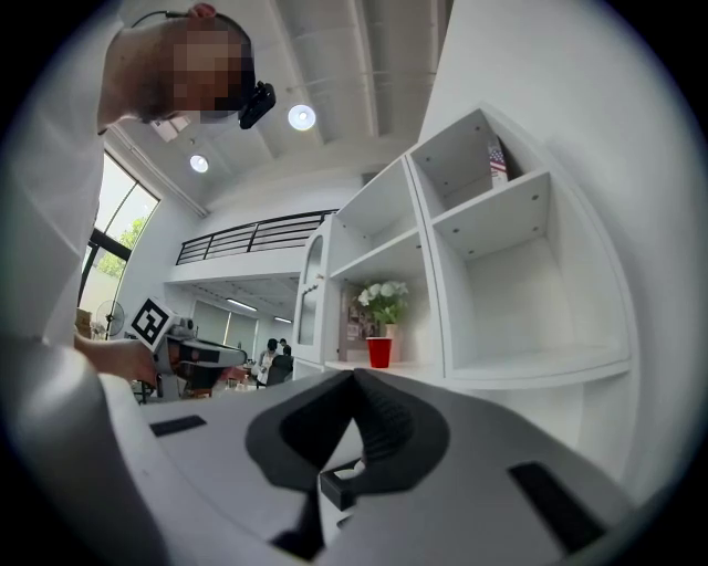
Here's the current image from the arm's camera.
Along the depth axis, the point at (x=459, y=160) lies beyond the point at (x=465, y=213) by 135 millimetres.
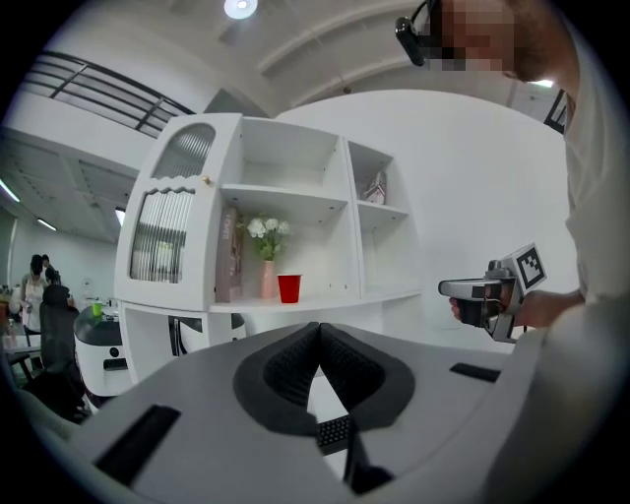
Along the depth axis, the point at (x=290, y=245) lies beyond the point at (x=337, y=303) by 230 millimetres.
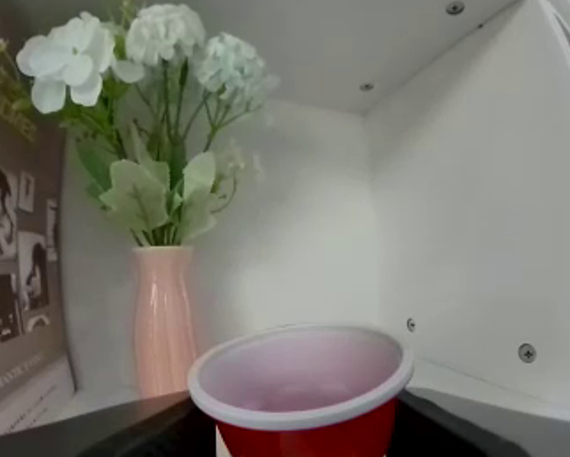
Along the depth axis, the point at (x=431, y=195) lies beyond the point at (x=273, y=16) by 58 millimetres.
